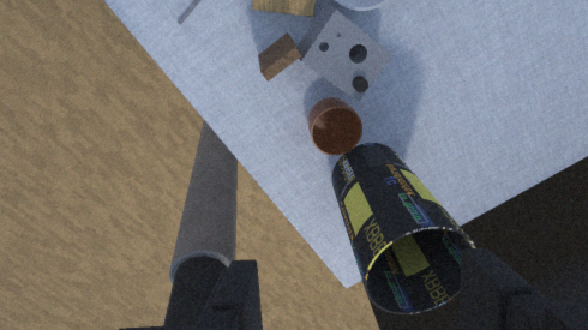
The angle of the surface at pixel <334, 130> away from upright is 90°.
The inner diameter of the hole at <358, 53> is 2 centimetres.
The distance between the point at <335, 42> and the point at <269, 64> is 7 centimetres.
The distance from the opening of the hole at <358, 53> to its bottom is 3 centimetres.
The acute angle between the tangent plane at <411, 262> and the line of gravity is 2°.
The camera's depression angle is 61°.
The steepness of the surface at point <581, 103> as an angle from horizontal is 0°.
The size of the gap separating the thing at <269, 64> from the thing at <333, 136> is 7 centimetres.
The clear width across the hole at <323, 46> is 1 centimetre.
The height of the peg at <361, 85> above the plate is 1 centimetre.
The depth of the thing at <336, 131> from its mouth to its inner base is 3 centimetres.
